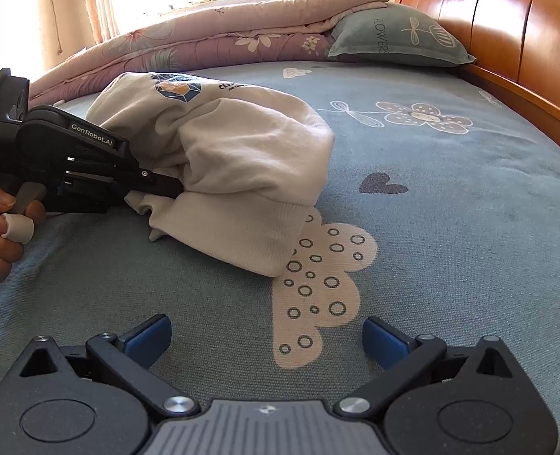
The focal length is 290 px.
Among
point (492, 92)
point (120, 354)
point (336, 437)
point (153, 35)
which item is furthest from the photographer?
point (153, 35)

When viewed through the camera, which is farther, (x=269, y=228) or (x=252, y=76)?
(x=252, y=76)

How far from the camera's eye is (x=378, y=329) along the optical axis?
0.113 m

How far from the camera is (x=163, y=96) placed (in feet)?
0.666

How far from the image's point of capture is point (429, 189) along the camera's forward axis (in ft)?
0.787

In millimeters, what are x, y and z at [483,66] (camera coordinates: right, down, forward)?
(581, -469, 608)

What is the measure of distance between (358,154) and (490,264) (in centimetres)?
17.2

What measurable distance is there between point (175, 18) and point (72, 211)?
3.131 ft

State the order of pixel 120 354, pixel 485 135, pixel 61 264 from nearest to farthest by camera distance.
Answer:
pixel 120 354 → pixel 61 264 → pixel 485 135

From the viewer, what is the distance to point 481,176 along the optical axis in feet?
0.841

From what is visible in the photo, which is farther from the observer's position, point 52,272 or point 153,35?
point 153,35

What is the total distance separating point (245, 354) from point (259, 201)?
0.268ft

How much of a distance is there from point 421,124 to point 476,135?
85 mm

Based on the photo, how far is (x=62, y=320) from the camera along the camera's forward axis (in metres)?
0.155

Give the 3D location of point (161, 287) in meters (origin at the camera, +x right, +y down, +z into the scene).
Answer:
(-0.076, 0.038, 0.177)

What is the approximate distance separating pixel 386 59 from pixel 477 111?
39.1cm

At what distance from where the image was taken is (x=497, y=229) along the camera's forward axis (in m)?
0.194

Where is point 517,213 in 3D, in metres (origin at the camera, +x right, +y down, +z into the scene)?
(0.216, -0.018, 0.208)

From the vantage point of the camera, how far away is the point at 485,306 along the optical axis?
14.5cm

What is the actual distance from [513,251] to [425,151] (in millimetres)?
163

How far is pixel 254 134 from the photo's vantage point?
0.560 ft

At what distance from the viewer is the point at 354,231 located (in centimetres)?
20.6

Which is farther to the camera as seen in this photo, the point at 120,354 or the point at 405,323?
the point at 405,323
